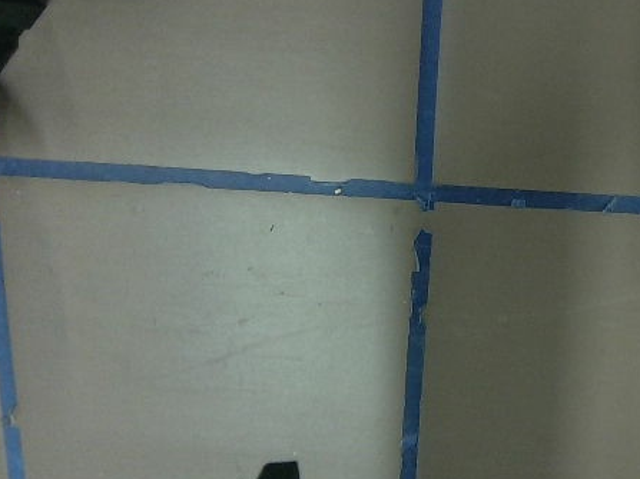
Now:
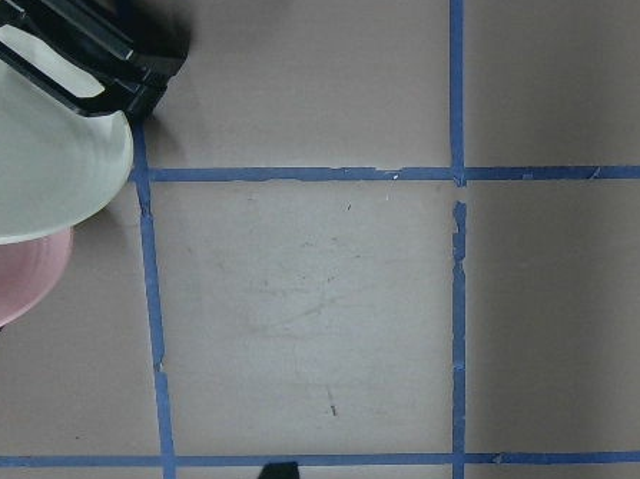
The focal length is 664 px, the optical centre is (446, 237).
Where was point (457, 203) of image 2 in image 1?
[420, 232]
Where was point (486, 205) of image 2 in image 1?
[459, 237]
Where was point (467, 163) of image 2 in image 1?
[437, 180]
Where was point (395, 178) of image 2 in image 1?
[338, 192]
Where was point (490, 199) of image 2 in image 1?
[465, 230]
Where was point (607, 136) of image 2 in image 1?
[630, 156]
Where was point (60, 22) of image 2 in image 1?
out of view
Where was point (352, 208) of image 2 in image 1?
[277, 228]
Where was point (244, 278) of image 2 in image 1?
[125, 312]
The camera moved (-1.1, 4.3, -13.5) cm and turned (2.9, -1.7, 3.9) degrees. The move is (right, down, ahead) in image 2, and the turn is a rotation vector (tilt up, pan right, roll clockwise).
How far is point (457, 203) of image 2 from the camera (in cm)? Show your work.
In image 1: (420, 232)
Lens distortion: small
Corrected for the turn = (420, 232) rotated by (-2.9, 1.7, -3.9) degrees = (441, 267)
Disparity in y = 267 − 203 = 64 px
Pixels from centre = 267 − 237 = 30 px
Depth = (focal length × move down − pixels from centre × move ahead) ÷ disparity = (664 × 4.3 − 30 × (-13.5)) ÷ 64 = (2855.2 − (-405)) ÷ 64 = 3260.2 ÷ 64 = 50.9 cm
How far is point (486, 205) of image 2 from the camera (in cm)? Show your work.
In image 1: (459, 237)
Lens distortion: small
Corrected for the turn = (459, 237) rotated by (-2.9, 1.7, -3.9) degrees = (480, 269)
Disparity in y = 269 − 205 = 64 px
Pixels from centre = 269 − 237 = 32 px
Depth = (focal length × move down − pixels from centre × move ahead) ÷ disparity = (664 × 4.3 − 32 × (-13.5)) ÷ 64 = (2855.2 − (-432)) ÷ 64 = 3287.2 ÷ 64 = 51.4 cm
